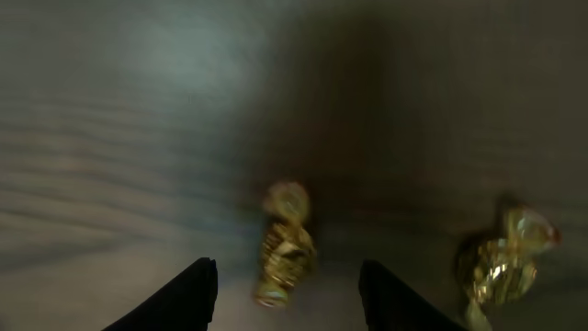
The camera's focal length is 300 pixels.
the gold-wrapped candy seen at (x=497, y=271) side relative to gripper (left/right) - Right.
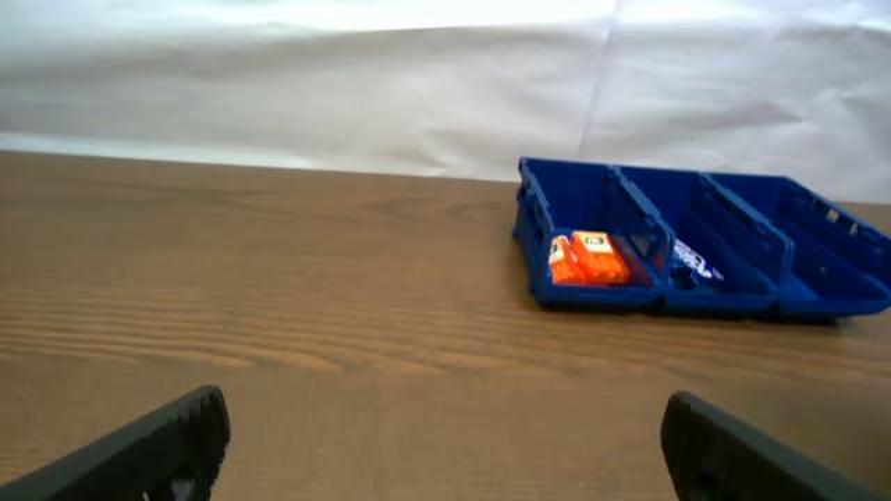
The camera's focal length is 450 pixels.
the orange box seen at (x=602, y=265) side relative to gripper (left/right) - Right.
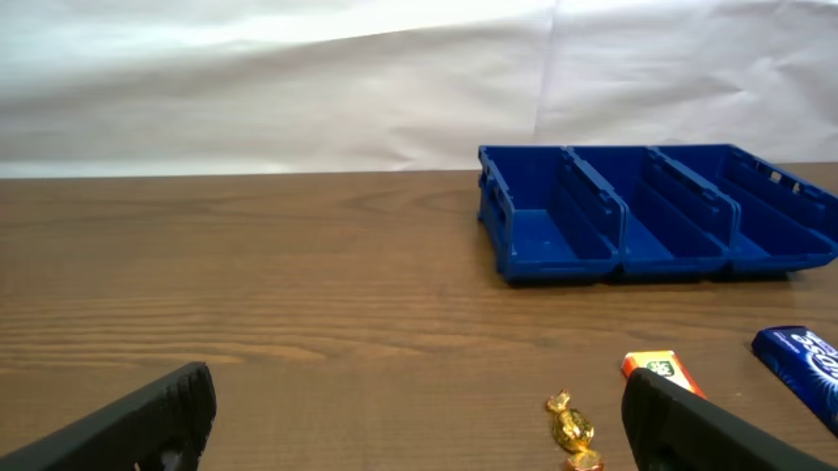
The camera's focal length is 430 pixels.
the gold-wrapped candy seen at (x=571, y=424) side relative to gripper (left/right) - Right.
